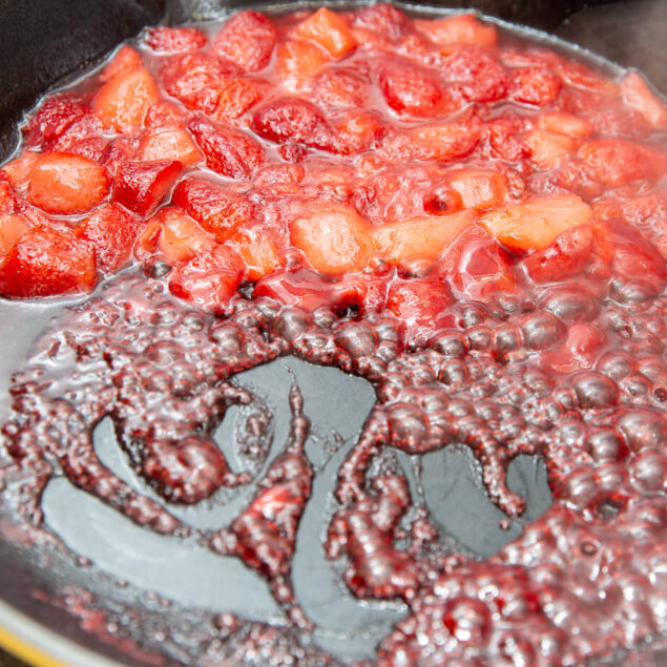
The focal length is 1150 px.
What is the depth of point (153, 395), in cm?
26.4
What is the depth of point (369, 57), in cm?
34.7
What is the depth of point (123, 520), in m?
0.250
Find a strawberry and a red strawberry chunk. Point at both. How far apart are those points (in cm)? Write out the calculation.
Strawberry: pixel (535, 221), depth ≈ 29.3 cm
Red strawberry chunk: pixel (46, 266), depth ≈ 27.6 cm
Gap across the image ≈ 12.1 cm
Depth gap = 29.3 − 27.6 = 1.7 cm
Straight-line distance = √(gap across the image² + depth gap²) = √(12.1² + 1.7²) = 12.2 cm
